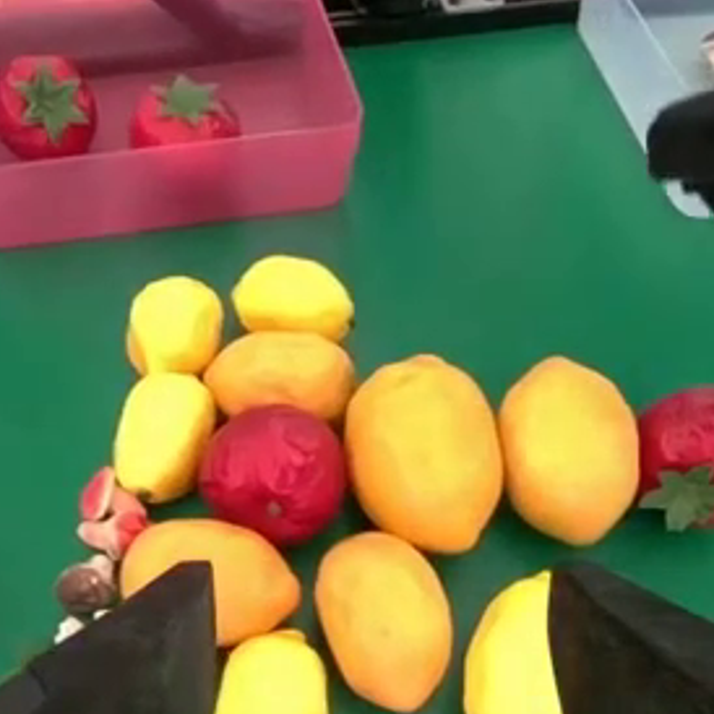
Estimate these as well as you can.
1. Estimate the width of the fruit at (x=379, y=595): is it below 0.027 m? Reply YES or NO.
NO.
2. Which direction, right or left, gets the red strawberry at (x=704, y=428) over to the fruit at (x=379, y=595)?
Left.
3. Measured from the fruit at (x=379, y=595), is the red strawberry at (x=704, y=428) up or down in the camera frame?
Up.
